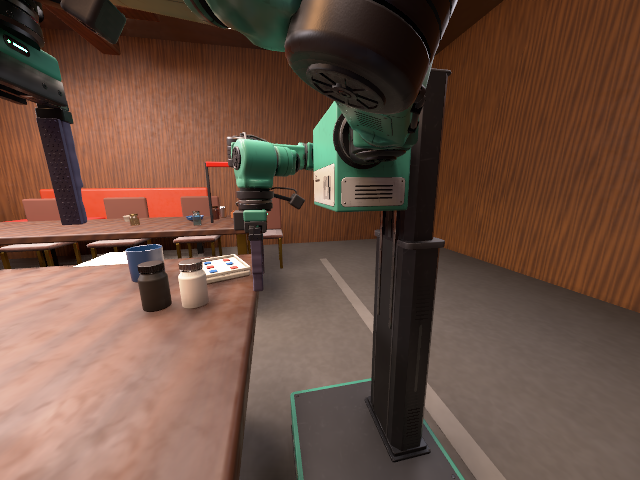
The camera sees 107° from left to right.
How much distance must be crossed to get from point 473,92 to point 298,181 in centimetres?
289.5

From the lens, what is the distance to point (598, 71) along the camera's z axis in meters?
2.078

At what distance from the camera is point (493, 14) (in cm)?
298.8

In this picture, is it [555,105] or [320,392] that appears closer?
[320,392]

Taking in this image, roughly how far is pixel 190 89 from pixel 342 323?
4149mm

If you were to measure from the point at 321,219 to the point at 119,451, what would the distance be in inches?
171.43

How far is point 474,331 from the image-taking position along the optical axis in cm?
169.7

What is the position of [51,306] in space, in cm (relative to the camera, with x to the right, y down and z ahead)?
(-62.9, 15.6, 56.0)

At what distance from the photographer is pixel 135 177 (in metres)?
3.805

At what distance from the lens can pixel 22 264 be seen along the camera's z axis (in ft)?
11.162

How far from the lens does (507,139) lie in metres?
2.897

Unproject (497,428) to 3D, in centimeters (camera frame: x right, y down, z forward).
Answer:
(75.3, 80.0, 101.4)

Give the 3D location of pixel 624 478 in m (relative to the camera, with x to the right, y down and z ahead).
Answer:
(1.065, 0.834, 0.836)

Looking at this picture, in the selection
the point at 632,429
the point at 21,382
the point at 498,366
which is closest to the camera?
the point at 21,382

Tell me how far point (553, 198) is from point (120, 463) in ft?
11.420

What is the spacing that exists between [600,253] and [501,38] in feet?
8.857

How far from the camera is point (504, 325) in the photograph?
1.766 meters

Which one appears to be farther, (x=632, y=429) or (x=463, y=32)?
(x=463, y=32)

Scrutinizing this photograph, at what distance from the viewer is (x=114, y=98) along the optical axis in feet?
11.640

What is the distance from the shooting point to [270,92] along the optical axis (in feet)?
12.939

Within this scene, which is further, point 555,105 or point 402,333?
point 555,105

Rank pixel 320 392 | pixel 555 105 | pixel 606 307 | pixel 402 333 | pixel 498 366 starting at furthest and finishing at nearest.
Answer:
pixel 555 105
pixel 606 307
pixel 498 366
pixel 320 392
pixel 402 333

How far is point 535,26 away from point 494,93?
645mm
